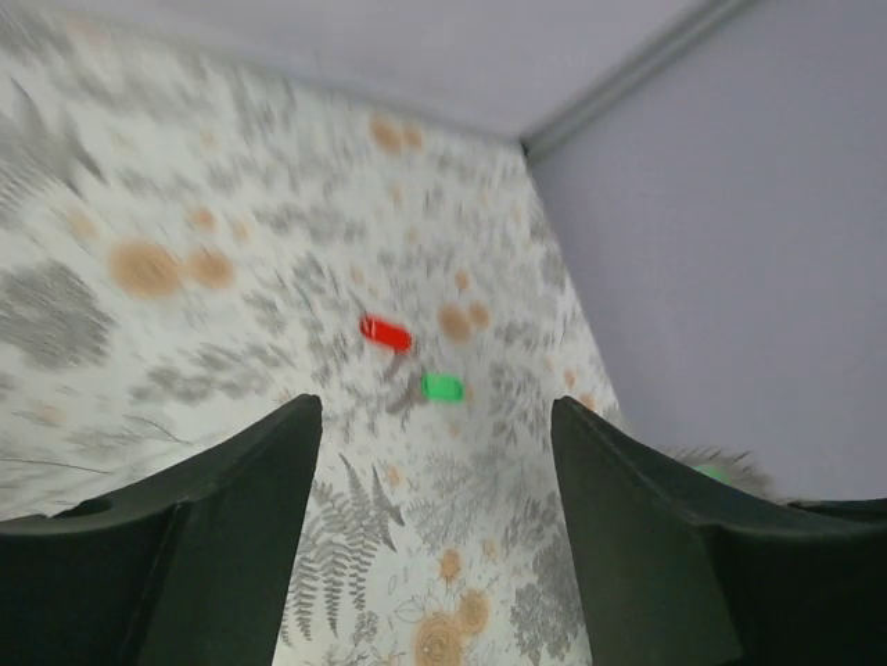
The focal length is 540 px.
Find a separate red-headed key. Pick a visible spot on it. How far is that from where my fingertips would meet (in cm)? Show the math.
Where the fingertips would meet: at (432, 407), depth: about 14.9 cm
Separate red-headed key: at (385, 333), depth: about 43.8 cm
Ahead = object depth - fingertip depth = 43.8 - 14.9 = 28.9 cm
Right of the fingertips: about -4.5 cm
Down from the fingertips: about -2.4 cm
Distance = sqrt(ahead^2 + right^2 + down^2) = sqrt(28.9^2 + (-4.5)^2 + (-2.4)^2) = 29.3 cm
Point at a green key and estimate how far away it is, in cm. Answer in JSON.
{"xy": [438, 387], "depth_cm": 46.0}
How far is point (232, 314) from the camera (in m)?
0.357
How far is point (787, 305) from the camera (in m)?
0.594
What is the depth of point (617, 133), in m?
0.707
